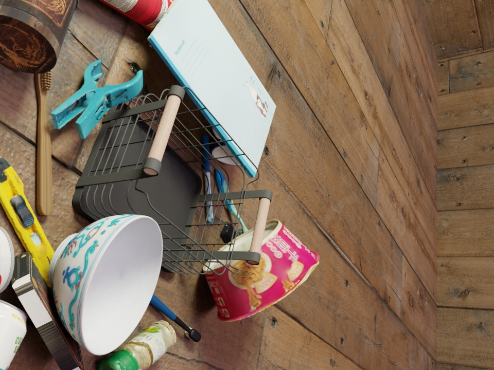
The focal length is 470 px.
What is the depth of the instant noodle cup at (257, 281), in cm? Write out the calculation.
Endpoints: (217, 316), (315, 251)
Physical span ≈ 17.6 cm
Span in pixels = √((315 − 217)² + (316 − 251)²) = 118 px
Depth = focal length × physical span / span in pixels = 470 × 17.6 / 118 = 70.1 cm
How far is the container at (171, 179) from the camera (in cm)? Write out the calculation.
Endpoints: (91, 147), (259, 257)
Physical span ≈ 25.5 cm
Span in pixels = √((259 − 91)² + (257 − 147)²) = 201 px
Depth = focal length × physical span / span in pixels = 470 × 25.5 / 201 = 59.6 cm
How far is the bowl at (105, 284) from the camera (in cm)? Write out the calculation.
Endpoints: (105, 217), (105, 354)
Physical span ≈ 14.2 cm
Span in pixels = 354 − 217 = 137 px
Depth = focal length × physical span / span in pixels = 470 × 14.2 / 137 = 48.7 cm
